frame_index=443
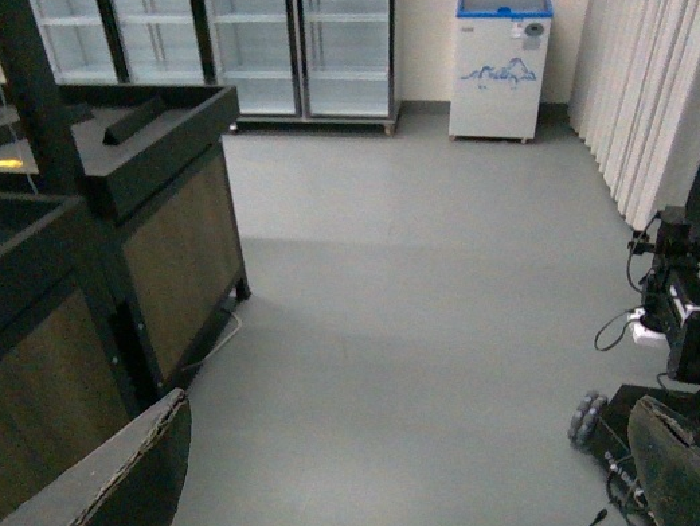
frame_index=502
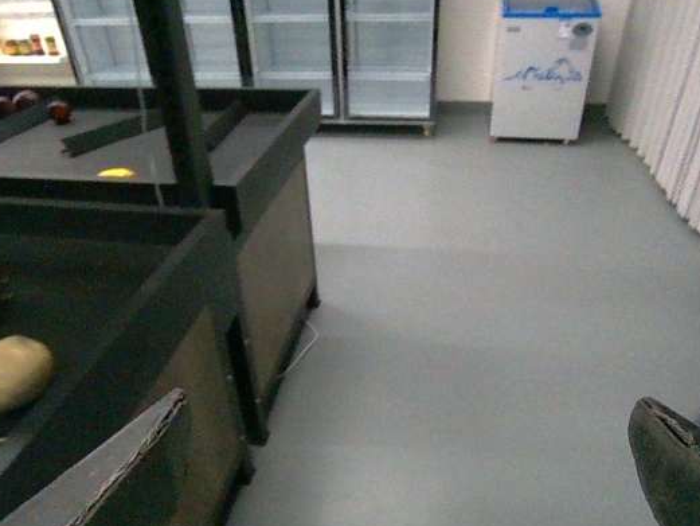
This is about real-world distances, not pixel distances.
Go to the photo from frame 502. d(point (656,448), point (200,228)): 844 millimeters
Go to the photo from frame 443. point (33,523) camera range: 66 millimeters
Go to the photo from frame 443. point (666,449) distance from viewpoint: 86 millimeters
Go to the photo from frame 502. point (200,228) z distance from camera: 875 millimeters
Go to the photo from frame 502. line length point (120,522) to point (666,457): 86 millimeters
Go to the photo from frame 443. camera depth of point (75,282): 957 millimeters
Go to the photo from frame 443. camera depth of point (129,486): 76 millimeters
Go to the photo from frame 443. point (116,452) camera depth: 79 millimeters
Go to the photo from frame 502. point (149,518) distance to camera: 82 millimeters
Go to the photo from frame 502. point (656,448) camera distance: 88 millimeters
